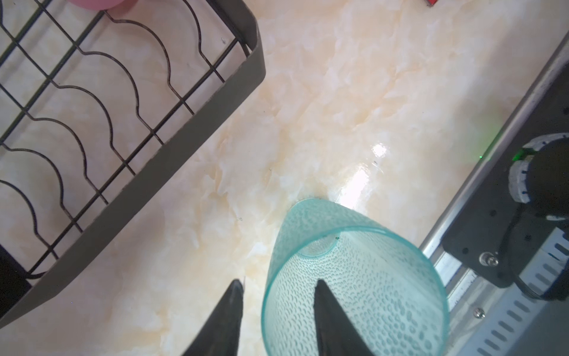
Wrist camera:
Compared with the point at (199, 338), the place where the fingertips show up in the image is higher.
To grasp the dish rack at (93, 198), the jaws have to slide left.
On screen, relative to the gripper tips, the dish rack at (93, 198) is higher.
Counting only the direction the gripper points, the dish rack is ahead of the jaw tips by 0.089 m.
